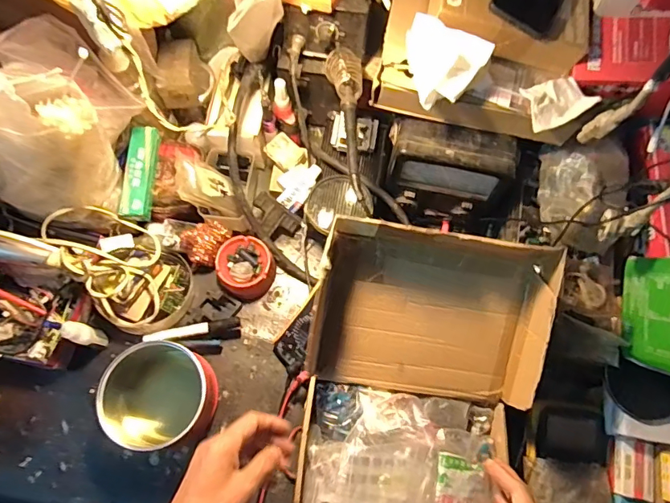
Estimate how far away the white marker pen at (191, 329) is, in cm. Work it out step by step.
Edge pixels: (142, 341), (241, 324)
Real size across the view ≈ 14.3 cm
Size in the image = √((241 − 142)² + (341 − 324)²) = 100 px
Focal length ≈ 460 px
Depth = focal length × real size / size in the image = 460 × 14.3 / 100 = 65.8 cm
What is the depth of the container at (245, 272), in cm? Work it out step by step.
Edge pixels: (245, 235), (245, 301)
Real size across the view ≈ 9.8 cm
Size in the image = 301 − 235 = 66 px
Depth = focal length × real size / size in the image = 460 × 9.8 / 66 = 68.3 cm
